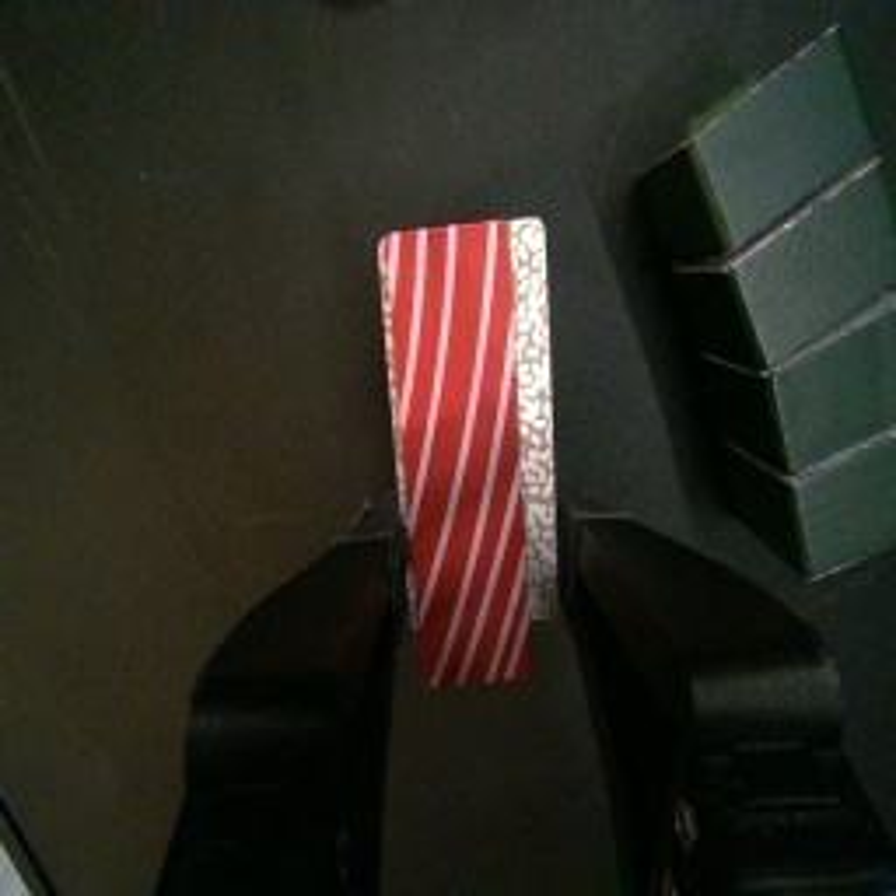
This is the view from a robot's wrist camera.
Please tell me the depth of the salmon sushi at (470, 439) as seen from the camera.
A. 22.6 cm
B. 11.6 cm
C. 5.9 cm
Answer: B
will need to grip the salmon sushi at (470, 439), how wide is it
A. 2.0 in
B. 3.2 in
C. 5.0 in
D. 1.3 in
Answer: D
